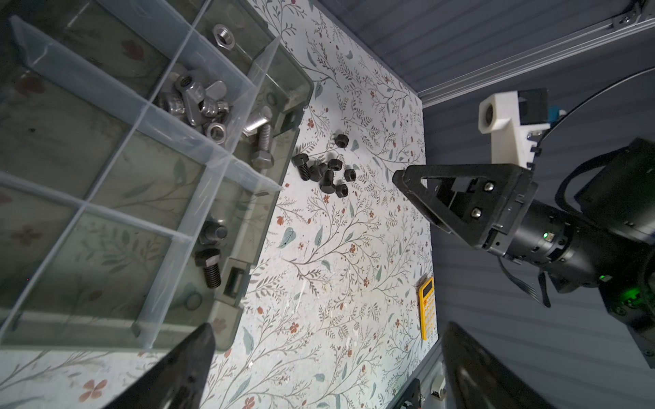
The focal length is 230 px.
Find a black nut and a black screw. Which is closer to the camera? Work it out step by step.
Black nut: pixel (342, 141), depth: about 39.2 cm
Black screw: pixel (299, 159), depth: about 31.5 cm
Depths: 31.5 < 39.2
Closer: black screw
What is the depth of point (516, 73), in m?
0.611
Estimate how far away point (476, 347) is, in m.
0.077
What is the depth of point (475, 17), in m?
0.474
